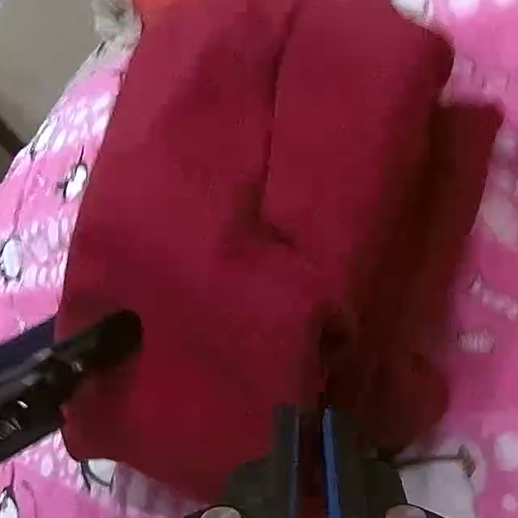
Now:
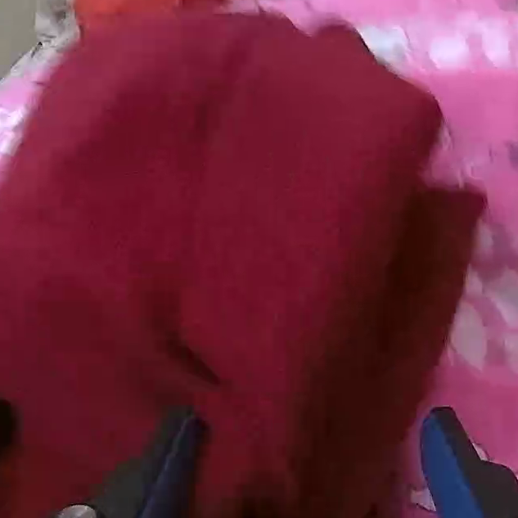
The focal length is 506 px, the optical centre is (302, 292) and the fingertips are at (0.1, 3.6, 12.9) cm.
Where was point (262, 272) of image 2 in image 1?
[329, 187]
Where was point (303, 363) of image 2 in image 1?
[364, 254]
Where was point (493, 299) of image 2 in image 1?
out of view
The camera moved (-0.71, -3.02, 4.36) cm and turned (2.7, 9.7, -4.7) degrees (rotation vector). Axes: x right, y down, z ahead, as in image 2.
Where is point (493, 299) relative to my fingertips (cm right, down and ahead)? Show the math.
Match in image 1: out of view, so can't triangulate
Depth by eye ≈ 17.2 cm
Right of the camera ≈ 6.9 cm
Down from the camera ≈ 0.2 cm
From the fingertips = (right, down, depth) - fingertips = (6.9, 0.2, 17.2) - (0.1, 3.6, 12.9) = (6.8, -3.4, 4.3) cm
Between the fingers? no
